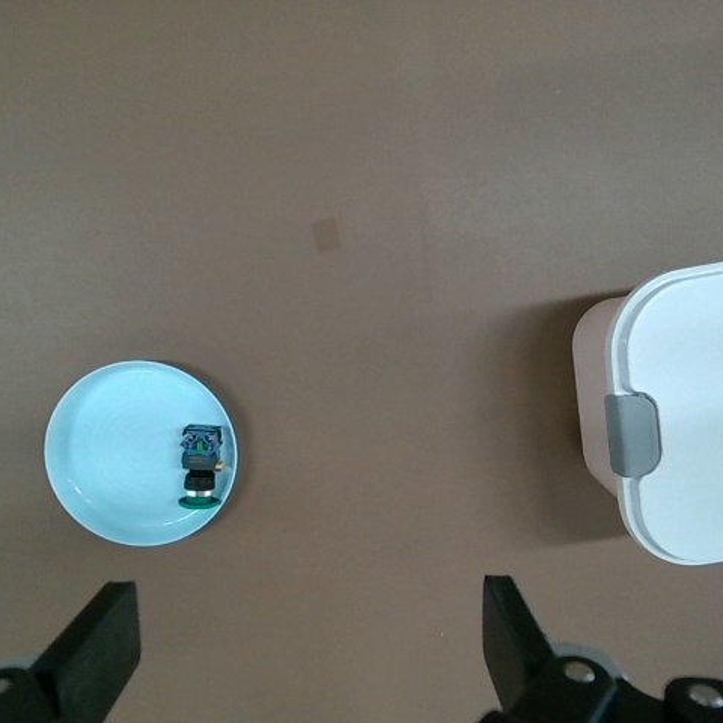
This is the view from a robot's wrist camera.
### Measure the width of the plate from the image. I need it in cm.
18.5 cm

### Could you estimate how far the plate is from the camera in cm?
58.0 cm

